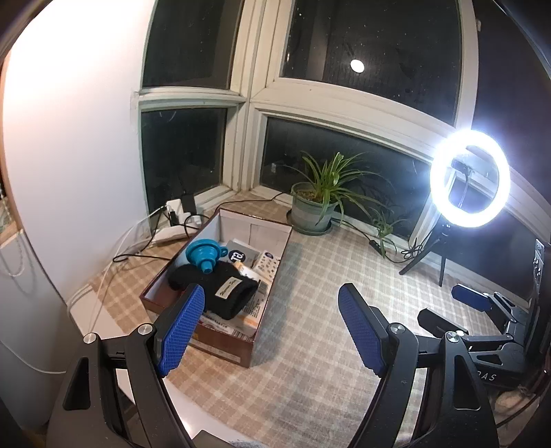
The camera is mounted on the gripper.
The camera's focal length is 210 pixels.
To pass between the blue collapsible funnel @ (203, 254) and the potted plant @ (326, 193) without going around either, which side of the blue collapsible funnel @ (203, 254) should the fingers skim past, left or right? right
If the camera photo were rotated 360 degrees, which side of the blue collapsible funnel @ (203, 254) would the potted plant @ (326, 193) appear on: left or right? right
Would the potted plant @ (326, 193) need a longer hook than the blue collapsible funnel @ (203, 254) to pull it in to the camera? yes
